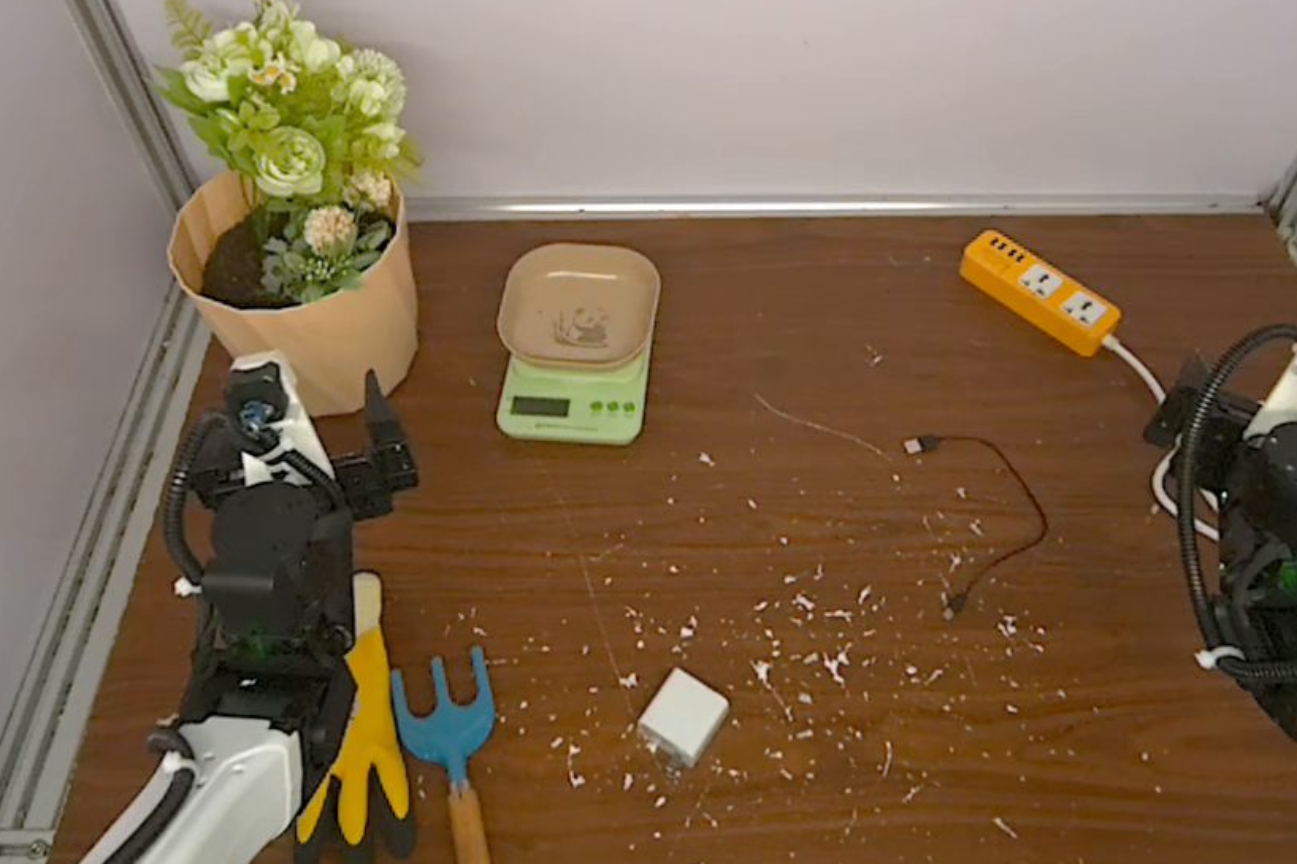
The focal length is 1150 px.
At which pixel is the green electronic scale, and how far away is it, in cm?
(543, 403), 106.3 cm
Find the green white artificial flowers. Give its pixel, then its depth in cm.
(316, 148), 91.4 cm
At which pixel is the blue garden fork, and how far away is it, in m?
(446, 726), 0.872 m
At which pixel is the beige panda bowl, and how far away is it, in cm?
(563, 306), 110.3 cm
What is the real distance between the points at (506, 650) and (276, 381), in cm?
33.7
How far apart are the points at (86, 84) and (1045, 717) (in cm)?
101.6
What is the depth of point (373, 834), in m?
0.829
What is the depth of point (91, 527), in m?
1.062
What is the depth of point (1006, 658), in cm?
91.7
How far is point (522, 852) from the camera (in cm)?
82.8
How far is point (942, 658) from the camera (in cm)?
92.3
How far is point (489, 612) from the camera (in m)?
0.950
